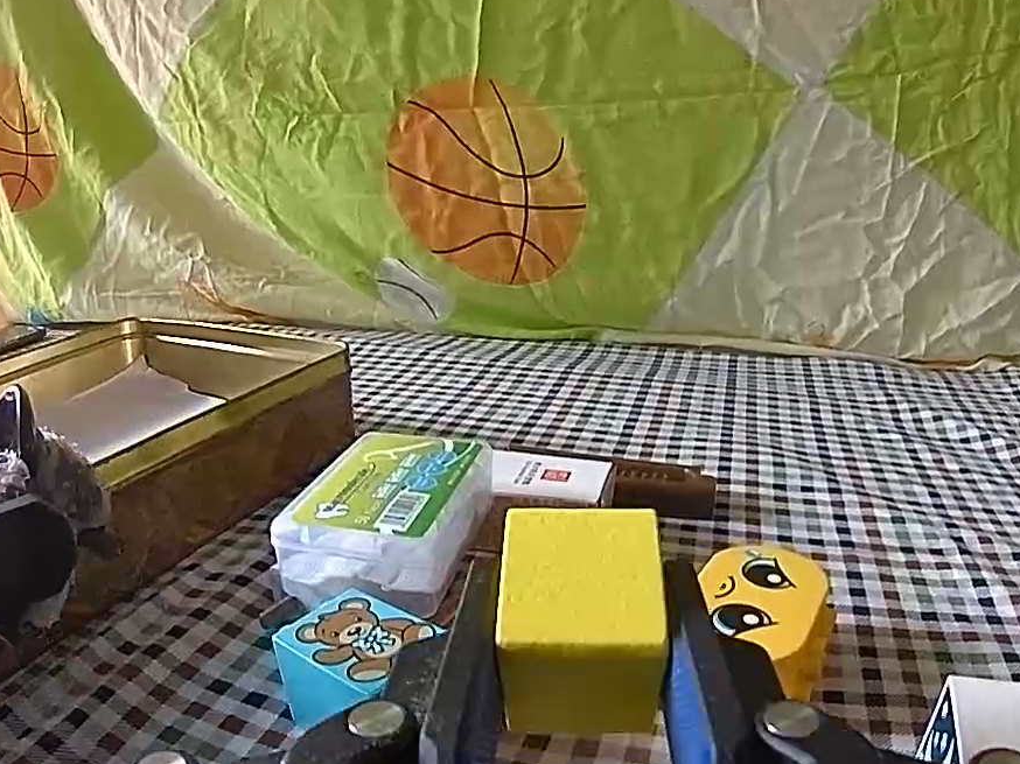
Is the yellow foam block seen at (582, 643) over 0.038 metres wide?
A. No
B. Yes
A
In terms of distance from the camera, is the yellow foam block seen at (582, 643) closer or farther than the cube seen at (336, 653)?
A. closer
B. farther
A
Which horizontal direction in the frame leads the yellow foam block seen at (582, 643) to the cube seen at (336, 653)?
A. left
B. right
A
